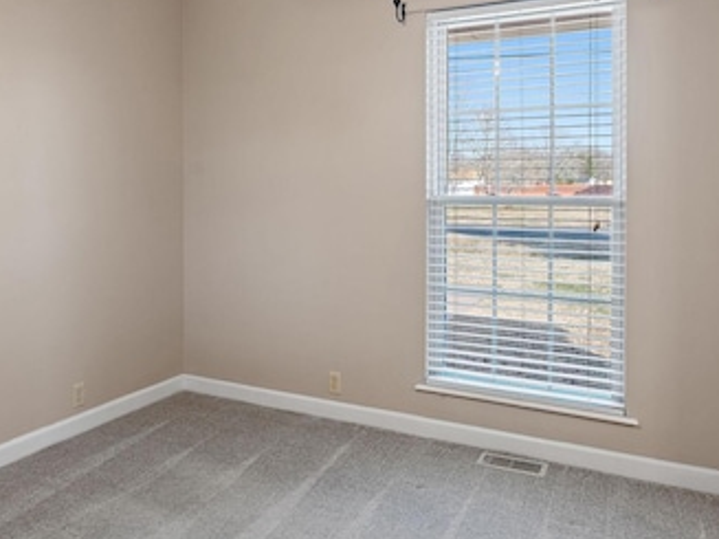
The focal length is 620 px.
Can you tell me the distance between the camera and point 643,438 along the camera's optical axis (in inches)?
116

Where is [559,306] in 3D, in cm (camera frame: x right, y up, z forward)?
(95, -16, 304)

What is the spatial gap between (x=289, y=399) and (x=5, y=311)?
1.61 meters

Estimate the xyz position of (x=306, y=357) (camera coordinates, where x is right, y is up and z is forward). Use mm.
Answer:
(-315, -492, 3674)

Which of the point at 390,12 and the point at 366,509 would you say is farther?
the point at 390,12

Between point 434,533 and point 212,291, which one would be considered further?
point 212,291

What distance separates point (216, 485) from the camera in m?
2.84

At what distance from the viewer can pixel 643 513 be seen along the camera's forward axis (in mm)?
2679

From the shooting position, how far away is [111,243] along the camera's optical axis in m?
3.43

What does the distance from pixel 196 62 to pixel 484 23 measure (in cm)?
183

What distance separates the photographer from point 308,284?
11.9ft

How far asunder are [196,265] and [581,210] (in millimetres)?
2334

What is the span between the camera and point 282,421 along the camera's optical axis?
3.58 meters

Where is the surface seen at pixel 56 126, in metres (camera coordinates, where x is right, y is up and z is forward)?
(-1.57, 0.74, 3.03)

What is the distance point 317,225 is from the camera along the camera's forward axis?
3.54 meters

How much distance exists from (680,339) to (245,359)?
2.36 m

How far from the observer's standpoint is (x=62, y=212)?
3.13 meters

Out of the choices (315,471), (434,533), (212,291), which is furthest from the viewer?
(212,291)

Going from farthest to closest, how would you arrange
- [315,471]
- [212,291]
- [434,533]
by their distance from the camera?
[212,291] → [315,471] → [434,533]

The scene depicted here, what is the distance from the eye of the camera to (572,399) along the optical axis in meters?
3.08

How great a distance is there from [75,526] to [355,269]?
5.82 feet

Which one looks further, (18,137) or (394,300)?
(394,300)

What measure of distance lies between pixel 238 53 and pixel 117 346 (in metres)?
1.87
